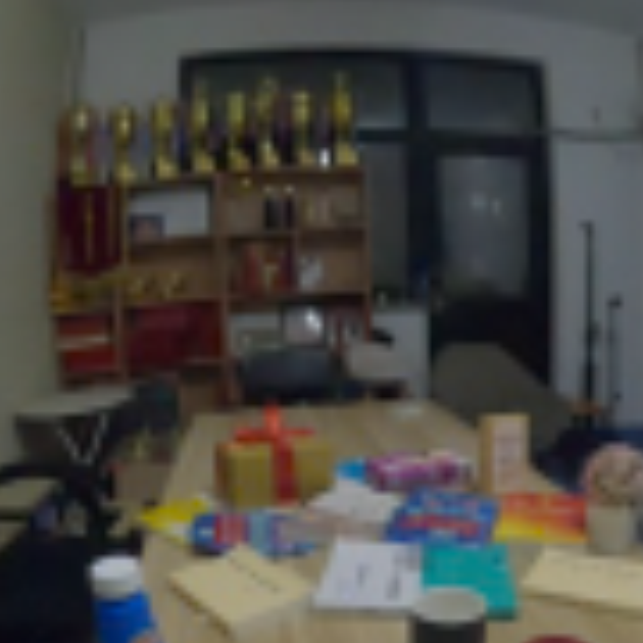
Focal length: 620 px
- Of the blue bottle and the surface at (560, 125), which sits deeper in the scene? Reply in plain English. Write "None" for anything that's not in the picture.
- The more distant is the surface at (560, 125).
- What distance separates the dark cup from the camera? Reply in plain English. Write "None" for anything that's not in the picture.
- 0.54 m, roughly.
